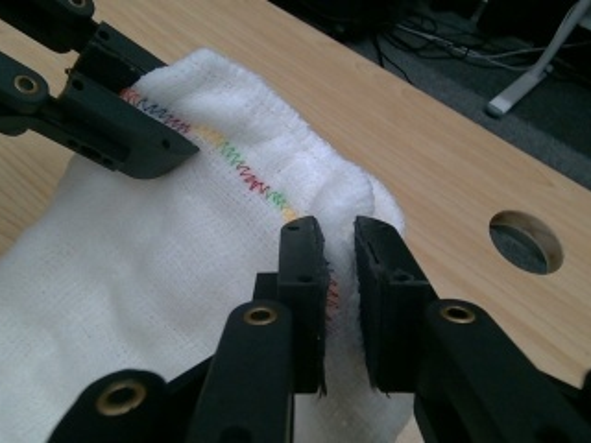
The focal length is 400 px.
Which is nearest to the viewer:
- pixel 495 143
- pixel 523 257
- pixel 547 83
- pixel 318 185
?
pixel 318 185

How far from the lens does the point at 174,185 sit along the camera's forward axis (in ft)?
0.373

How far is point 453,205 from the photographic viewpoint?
10.37 inches

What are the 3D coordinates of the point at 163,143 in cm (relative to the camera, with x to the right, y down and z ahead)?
(-3.4, -2.0, 10.3)

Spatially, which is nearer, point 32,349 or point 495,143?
point 32,349

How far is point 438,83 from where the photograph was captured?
1.474 metres

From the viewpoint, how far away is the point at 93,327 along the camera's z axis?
0.392 ft

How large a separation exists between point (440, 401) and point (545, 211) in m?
0.255

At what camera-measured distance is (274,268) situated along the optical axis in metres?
0.101

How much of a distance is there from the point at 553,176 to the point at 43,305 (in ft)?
1.059

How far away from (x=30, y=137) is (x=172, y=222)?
195mm

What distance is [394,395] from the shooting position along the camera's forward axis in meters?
0.089

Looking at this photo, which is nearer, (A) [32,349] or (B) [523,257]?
(A) [32,349]

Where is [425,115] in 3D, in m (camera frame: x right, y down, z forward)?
(0.103, -0.084, 0.316)

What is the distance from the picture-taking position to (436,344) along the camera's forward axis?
0.064m

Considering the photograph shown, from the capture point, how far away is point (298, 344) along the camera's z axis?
0.075 m

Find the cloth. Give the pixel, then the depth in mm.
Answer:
[124,285], 120 mm

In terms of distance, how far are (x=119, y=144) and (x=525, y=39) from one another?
210.6 cm
